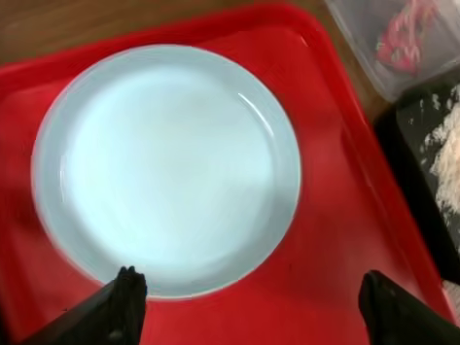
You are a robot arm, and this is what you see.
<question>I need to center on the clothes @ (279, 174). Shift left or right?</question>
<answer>I can't tell, because I don't see any clothes.</answer>
